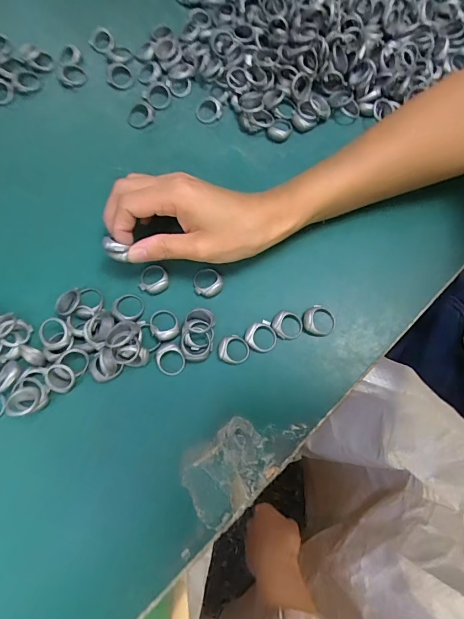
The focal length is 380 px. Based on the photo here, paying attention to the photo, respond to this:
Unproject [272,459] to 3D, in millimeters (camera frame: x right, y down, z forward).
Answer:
(28, 105, 263)

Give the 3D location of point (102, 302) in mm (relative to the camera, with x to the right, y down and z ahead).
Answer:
(-100, -5, 291)

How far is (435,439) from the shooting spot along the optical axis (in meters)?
0.35

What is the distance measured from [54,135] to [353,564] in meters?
0.52

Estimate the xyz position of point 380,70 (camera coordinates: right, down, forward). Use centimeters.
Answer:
(13.2, -21.2, 33.4)

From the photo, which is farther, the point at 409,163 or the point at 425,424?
the point at 425,424

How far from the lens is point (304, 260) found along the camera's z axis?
0.31m

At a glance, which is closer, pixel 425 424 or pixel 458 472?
pixel 458 472

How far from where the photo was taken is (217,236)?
26.2 cm

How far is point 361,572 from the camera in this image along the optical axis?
38.1 centimetres

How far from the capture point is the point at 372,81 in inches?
13.17

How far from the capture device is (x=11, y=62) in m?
0.36

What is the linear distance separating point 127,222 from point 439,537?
373 mm

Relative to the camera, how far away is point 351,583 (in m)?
0.39

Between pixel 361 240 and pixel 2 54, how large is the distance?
15.04 inches

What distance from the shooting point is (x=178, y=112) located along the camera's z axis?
346mm

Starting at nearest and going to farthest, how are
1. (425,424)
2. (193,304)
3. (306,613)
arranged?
(193,304) → (306,613) → (425,424)

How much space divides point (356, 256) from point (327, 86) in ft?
0.54

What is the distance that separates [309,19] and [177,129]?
0.506 feet

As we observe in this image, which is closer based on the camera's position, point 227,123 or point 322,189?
point 322,189

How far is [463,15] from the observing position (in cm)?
37.1

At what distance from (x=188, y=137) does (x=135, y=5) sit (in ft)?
0.59

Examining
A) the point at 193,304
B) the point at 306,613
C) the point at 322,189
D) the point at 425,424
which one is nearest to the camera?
the point at 322,189
